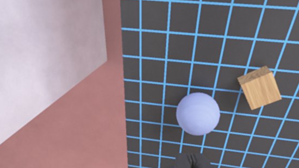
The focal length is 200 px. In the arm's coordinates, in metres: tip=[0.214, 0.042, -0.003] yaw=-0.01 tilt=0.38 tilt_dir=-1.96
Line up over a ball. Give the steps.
Ball: pixel (198, 113)
Where the gripper would land: (190, 112)
Gap right in the picture ≈ 0.009 m
Gap up in the picture ≈ 0.000 m
Picture right, in the arm's axes = (cos(yaw), sin(yaw)) = (cos(-0.01), sin(-0.01)) = (1.000, -0.010)
Picture up, in the arm's axes = (-sin(yaw), cos(yaw)) = (0.010, 1.000)
Move = gap right · picture right + gap up · picture up = 0.009 · (1.000, -0.010) + 0.000 · (0.010, 1.000) = (0.009, 0.000) m
New position = tip + move = (0.214, 0.042) + (0.009, 0.000) = (0.223, 0.042) m
Distance to move = √(0.009² + 0.000²) = 0.009 m
Lined up before the move (within 0.02 m)? 0.009 < 0.02, so yes
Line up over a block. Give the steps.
Block: pixel (260, 87)
Where the gripper would land: (190, 112)
Gap right in the picture ≈ 0.081 m
Gap up in the picture ≈ 0.026 m
Picture right, in the arm's axes = (cos(yaw), sin(yaw)) = (cos(-0.01), sin(-0.01)) = (1.000, -0.010)
Picture up, in the arm's axes = (-sin(yaw), cos(yaw)) = (0.010, 1.000)
Move = gap right · picture right + gap up · picture up = 0.081 · (1.000, -0.010) + 0.026 · (0.010, 1.000) = (0.081, 0.025) m
New position = tip + move = (0.214, 0.042) + (0.081, 0.025) = (0.295, 0.067) m
Distance to move = √(0.081² + 0.025²) = 0.085 m
Lined up before the move (within 0.02 m)? 0.085 ≥ 0.02, so no
